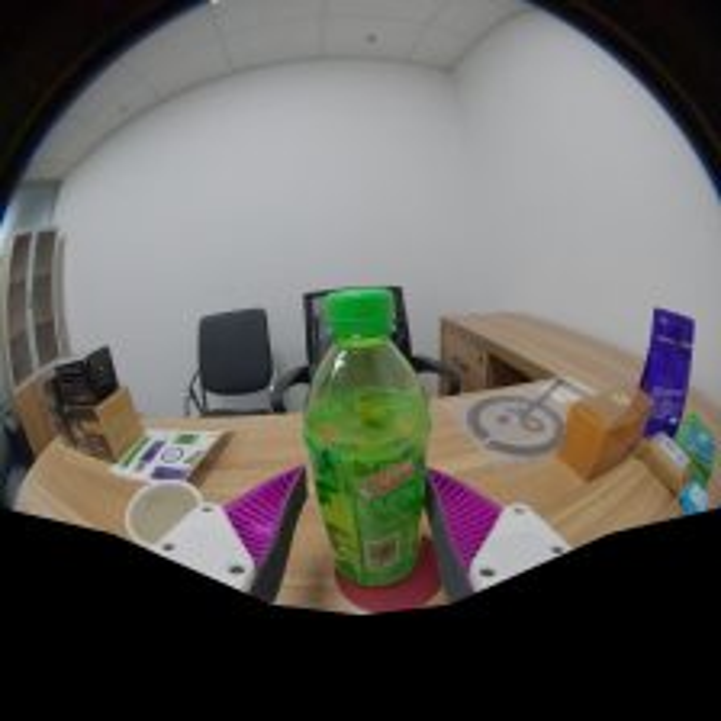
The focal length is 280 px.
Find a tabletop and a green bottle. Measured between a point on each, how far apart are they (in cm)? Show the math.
Tabletop: pixel (226, 471), depth ~ 29.8 cm
Green bottle: pixel (368, 452), depth ~ 10.0 cm
Gap in the image plane ~ 19.9 cm
Depth gap = 29.8 - 10.0 = 19.8 cm
Straight-line distance = sqrt(gap in the image plane**2 + depth gap**2) = sqrt(19.9**2 + 19.8**2) = 28.1 cm
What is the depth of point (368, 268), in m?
1.49
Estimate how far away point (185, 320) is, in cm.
143.8
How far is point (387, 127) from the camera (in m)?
1.24
